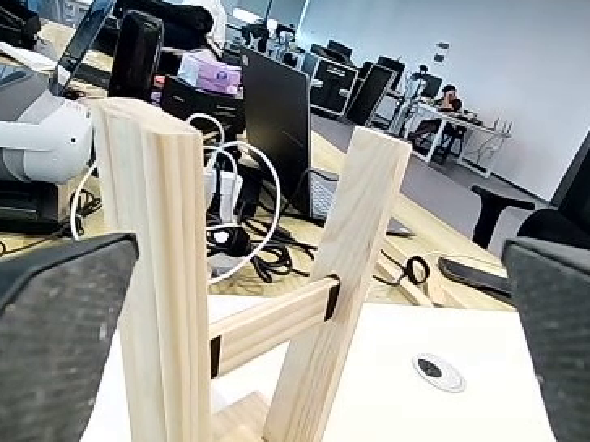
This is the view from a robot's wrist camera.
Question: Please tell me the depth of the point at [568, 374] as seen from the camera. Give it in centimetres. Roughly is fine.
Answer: 7 centimetres

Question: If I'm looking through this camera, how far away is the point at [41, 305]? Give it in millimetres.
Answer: 69 millimetres

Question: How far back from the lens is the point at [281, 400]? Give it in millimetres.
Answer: 281 millimetres

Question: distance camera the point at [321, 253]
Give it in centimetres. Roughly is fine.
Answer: 24 centimetres

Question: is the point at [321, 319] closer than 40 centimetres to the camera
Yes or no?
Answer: Yes

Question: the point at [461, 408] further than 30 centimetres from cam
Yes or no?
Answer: Yes

